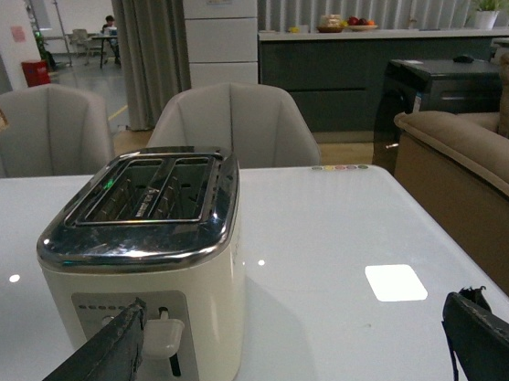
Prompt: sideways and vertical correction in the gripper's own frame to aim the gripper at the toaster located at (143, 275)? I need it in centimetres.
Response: left 8.0, down 8.4

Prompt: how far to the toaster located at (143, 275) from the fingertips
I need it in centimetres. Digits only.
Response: 16.7

